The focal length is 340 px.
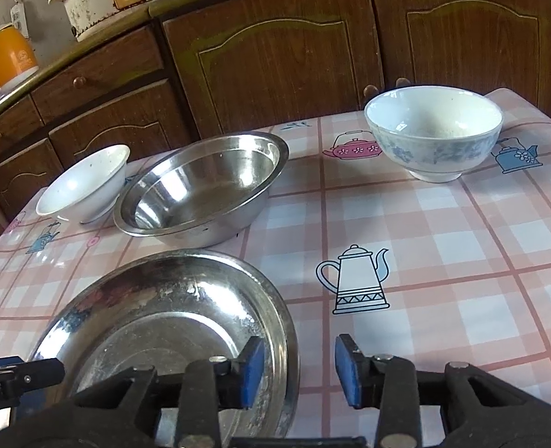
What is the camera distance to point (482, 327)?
171 millimetres

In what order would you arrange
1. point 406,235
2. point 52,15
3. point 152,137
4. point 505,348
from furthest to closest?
point 52,15
point 152,137
point 406,235
point 505,348

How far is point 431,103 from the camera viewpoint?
1.059ft

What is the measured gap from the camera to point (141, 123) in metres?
0.689

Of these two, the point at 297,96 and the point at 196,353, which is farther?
the point at 297,96

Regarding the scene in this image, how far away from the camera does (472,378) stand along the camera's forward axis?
71 millimetres

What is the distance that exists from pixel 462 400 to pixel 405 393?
0.54 inches

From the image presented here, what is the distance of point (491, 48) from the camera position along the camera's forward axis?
0.479 m

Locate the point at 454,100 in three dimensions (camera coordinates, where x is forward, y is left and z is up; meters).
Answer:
(0.306, -0.181, 0.132)

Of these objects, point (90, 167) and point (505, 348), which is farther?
point (90, 167)

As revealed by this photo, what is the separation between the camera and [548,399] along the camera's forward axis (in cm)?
12.1

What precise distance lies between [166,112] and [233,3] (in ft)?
0.866

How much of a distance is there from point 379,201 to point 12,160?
97.8cm

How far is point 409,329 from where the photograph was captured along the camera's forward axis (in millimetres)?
187

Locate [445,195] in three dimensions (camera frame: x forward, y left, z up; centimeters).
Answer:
(27.9, -14.9, 2.8)

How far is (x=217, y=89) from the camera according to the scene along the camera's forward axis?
61.9 centimetres

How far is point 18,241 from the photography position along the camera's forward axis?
45.9 cm

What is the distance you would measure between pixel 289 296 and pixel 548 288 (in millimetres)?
182

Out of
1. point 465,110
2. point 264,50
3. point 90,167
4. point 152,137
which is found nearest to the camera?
point 465,110

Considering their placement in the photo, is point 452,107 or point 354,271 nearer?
point 354,271

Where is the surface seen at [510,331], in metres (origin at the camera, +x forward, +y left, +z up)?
(0.162, -0.138, -0.060)

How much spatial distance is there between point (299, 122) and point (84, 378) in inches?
16.02

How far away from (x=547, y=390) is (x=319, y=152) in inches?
12.79
